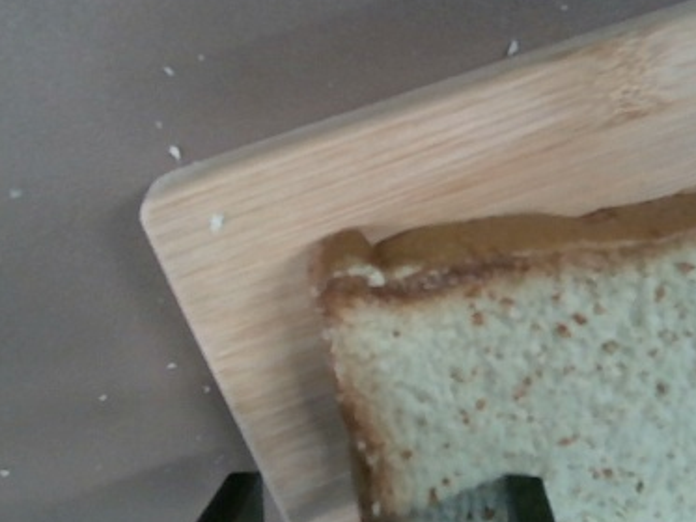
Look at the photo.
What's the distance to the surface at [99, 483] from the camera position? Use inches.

Roughly 6.9 in.

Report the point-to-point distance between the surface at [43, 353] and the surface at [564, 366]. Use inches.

They're about 4.3 in apart.

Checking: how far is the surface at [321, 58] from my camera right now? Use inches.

Estimated at 5.8 in.

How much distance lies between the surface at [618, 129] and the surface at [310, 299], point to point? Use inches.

~2.8 in

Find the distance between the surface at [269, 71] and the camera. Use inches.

Somewhere near 5.8 in.

